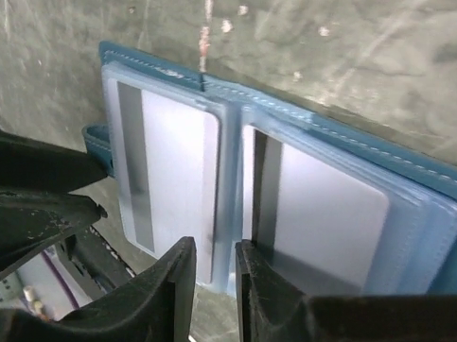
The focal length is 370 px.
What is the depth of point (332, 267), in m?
0.118
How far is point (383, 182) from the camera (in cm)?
9.5
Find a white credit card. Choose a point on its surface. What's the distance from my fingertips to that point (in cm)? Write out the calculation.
Where the fingertips would meet: pixel (222, 241), depth ≈ 14.9 cm
White credit card: pixel (314, 218), depth ≈ 11.5 cm
Forward = object depth − fingertip depth = 11.5 − 14.9 = -3.4 cm
Right of the fingertips ≈ 2.9 cm
Down from the fingertips ≈ -1.1 cm
Straight-line distance = √(forward² + right² + down²) = √((-3.4)² + 2.9² + (-1.1)²) = 4.6 cm
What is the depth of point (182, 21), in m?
0.132
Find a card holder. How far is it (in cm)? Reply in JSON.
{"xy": [443, 230], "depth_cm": 9.0}
